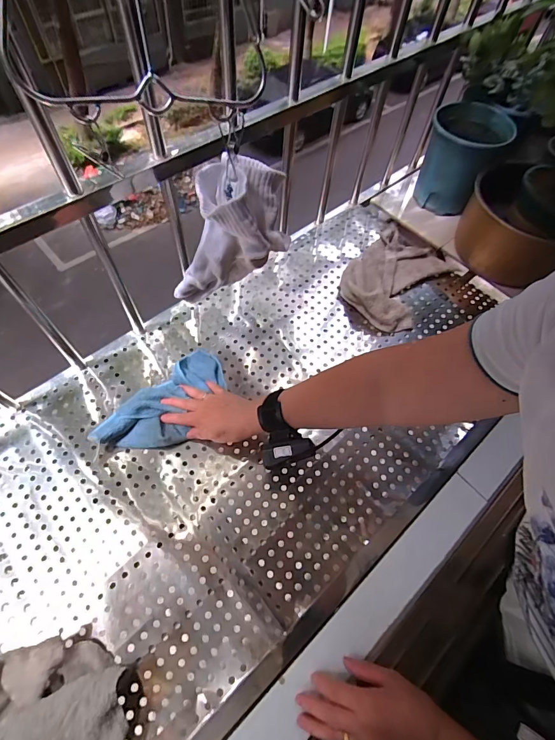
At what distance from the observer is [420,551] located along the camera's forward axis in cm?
52.1

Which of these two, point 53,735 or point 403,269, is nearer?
point 53,735

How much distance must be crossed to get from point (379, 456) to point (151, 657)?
0.403 metres

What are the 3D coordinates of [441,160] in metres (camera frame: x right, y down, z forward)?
(0.335, -0.428, 0.762)

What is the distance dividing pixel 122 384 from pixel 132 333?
0.337ft

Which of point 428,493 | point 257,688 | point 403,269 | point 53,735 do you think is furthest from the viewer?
point 403,269

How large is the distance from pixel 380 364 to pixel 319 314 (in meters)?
0.316

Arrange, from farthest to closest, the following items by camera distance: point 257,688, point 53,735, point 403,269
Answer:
1. point 403,269
2. point 257,688
3. point 53,735

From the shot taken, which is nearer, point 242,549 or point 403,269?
point 242,549

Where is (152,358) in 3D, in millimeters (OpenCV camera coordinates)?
(-220, -20, 656)

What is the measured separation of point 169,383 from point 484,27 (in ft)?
2.936

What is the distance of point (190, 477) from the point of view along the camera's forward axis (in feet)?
1.843

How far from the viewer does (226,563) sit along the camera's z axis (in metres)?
0.504

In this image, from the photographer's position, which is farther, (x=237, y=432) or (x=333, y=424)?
(x=237, y=432)

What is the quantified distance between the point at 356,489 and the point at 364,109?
0.695m

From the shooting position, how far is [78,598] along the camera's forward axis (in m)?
0.478

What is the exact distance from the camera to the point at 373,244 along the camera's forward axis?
78.9 centimetres

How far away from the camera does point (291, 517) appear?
540 mm

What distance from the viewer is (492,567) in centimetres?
50.5

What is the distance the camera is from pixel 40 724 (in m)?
0.388

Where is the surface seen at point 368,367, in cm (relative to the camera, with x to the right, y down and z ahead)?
(10.7, -0.3, 43.5)

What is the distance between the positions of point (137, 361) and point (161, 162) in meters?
0.321

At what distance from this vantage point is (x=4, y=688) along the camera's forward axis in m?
0.414
